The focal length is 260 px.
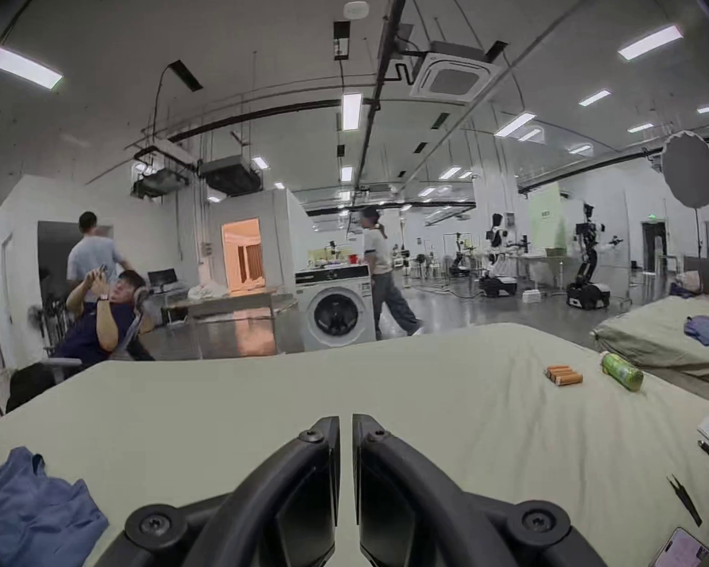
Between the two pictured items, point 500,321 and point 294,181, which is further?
point 294,181

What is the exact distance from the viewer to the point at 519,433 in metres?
0.34

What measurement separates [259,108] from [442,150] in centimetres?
591.2

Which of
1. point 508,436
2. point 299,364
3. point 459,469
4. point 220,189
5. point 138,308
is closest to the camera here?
point 459,469

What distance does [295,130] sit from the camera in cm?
715.8

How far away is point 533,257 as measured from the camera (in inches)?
161.28

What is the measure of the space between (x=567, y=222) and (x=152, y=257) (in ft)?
29.31

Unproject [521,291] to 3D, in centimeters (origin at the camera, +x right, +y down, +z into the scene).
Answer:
(345.3, 10.6, 471.7)

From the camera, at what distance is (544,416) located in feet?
1.21

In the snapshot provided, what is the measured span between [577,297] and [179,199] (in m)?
8.70

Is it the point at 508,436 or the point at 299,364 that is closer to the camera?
the point at 508,436

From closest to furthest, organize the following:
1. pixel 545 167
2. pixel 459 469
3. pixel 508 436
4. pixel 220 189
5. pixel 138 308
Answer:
pixel 459 469, pixel 508 436, pixel 138 308, pixel 220 189, pixel 545 167

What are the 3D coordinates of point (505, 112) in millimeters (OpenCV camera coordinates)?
(4560, -5301, 6000)

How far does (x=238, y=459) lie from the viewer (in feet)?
1.17

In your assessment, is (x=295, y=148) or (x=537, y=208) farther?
(x=295, y=148)

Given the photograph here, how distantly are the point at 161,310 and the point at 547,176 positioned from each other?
13089mm

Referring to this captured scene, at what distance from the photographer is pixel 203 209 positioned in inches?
246.21

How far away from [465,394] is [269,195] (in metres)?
7.18

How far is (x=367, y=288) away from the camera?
204.4 centimetres

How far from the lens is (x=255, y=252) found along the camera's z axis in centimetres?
711.0

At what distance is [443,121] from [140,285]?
9.01m

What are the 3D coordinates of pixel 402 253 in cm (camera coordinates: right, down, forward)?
(150.0, -93.3, 803.1)

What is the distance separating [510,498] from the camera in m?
0.22
